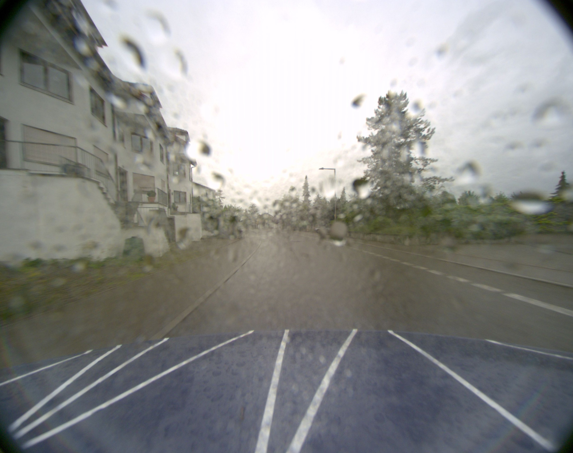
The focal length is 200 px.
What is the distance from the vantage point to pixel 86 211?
705 cm

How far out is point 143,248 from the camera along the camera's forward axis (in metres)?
9.76

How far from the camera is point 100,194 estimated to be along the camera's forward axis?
308 inches

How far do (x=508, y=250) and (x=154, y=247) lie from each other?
57.9 feet

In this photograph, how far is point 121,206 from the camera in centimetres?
930

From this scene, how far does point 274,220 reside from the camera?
74.8 m

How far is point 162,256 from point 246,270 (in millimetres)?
5666

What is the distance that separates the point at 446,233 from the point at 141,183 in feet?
65.6

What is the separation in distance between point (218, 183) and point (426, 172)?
70.1 ft

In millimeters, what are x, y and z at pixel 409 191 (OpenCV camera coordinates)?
(11406, -3517, 18871)

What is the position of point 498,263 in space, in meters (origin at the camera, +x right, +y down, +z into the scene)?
(7.24, 1.18, 6.91)

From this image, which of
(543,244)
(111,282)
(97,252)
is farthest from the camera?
(543,244)

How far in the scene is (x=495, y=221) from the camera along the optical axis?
11884 mm

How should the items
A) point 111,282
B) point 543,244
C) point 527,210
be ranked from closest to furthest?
point 111,282 < point 543,244 < point 527,210

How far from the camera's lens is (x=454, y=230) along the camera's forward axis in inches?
495

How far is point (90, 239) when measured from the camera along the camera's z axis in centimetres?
724

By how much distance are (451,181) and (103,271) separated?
22788 mm

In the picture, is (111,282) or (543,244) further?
(543,244)

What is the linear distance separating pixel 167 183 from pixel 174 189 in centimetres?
371

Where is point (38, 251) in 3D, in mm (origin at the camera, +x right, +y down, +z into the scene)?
(-7811, 711, 6303)

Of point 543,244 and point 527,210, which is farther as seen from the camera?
point 527,210

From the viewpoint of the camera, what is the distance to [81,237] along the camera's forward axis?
6740 mm

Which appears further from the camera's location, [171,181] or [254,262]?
[171,181]
